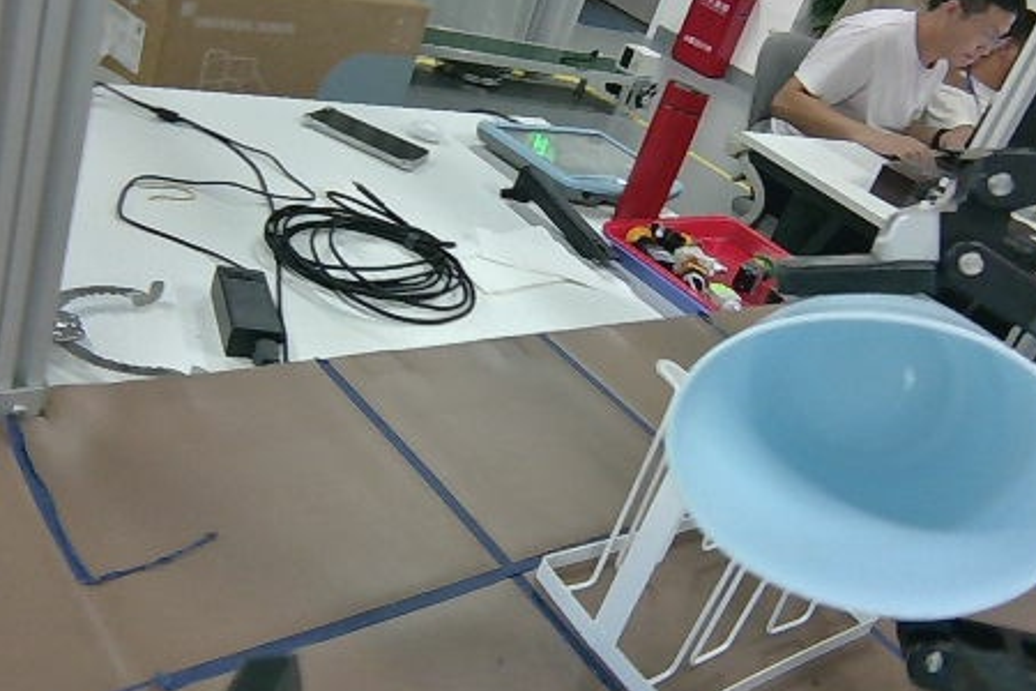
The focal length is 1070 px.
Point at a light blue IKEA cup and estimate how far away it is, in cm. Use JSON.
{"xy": [869, 452], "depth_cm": 26.4}
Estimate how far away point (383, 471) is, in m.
0.73
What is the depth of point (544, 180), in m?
1.47
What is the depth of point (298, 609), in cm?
59.4
